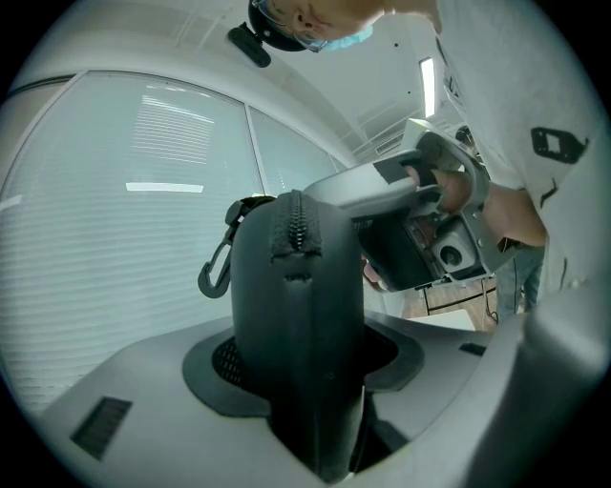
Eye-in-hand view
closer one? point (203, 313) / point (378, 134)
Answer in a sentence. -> Point (203, 313) is in front.
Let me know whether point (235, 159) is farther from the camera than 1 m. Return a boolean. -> false
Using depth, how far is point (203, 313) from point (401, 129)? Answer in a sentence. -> I get 4.44 m.
